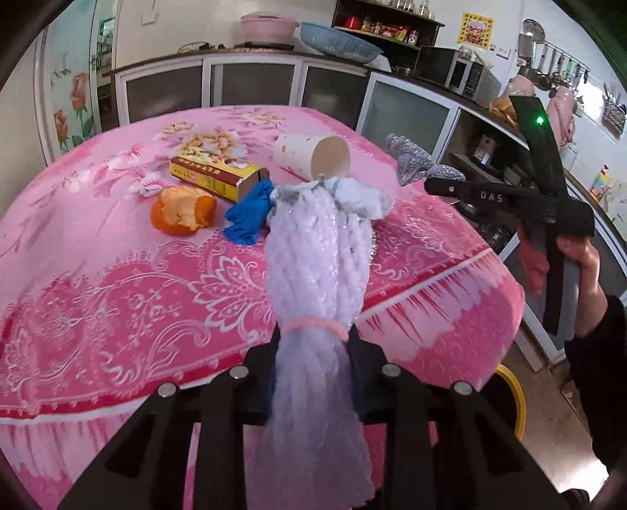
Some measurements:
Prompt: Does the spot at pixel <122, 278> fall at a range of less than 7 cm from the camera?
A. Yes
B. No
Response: B

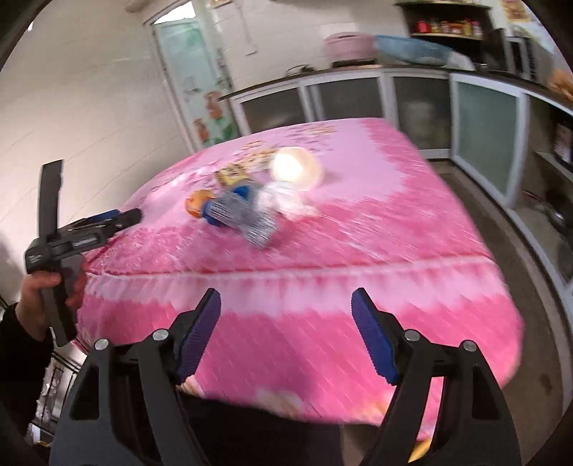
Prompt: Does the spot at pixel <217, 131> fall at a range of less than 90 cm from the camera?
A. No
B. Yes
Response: A

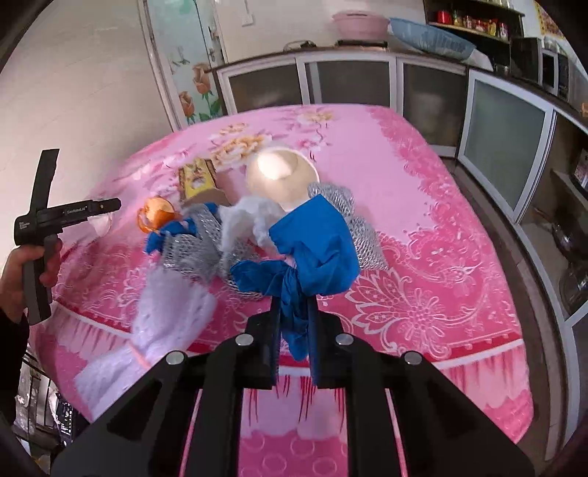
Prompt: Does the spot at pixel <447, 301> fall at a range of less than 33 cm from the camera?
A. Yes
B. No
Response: A

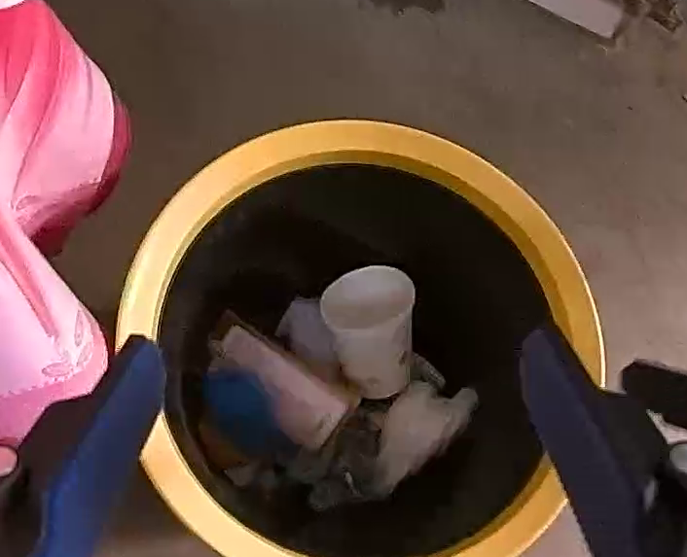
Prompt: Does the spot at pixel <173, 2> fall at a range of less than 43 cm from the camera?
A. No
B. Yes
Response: A

